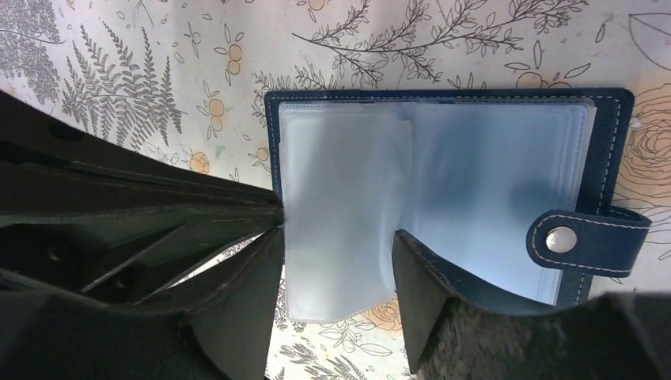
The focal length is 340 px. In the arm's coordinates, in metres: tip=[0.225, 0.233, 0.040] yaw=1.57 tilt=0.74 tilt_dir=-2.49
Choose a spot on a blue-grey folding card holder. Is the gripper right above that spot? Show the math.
Blue-grey folding card holder: at (474, 169)
Going straight down, the gripper lands at: (338, 234)
Offset right in the picture ≈ 0.049 m
Offset up in the picture ≈ 0.029 m
Picture right, in the arm's axes = (cos(yaw), sin(yaw)) = (cos(1.57), sin(1.57)) = (0.001, 1.000)
Picture up, in the arm's axes = (-sin(yaw), cos(yaw)) = (-1.000, 0.001)
Move = offset right · picture right + offset up · picture up = 0.049 · (0.001, 1.000) + 0.029 · (-1.000, 0.001) = (-0.029, 0.049) m
Target = tip + move = (0.225, 0.233) + (-0.029, 0.049) = (0.196, 0.282) m
Distance to move = √((-0.029)² + 0.049²) = 0.057 m
Lined up (within 0.02 m)? 0.057 ≥ 0.02, so no
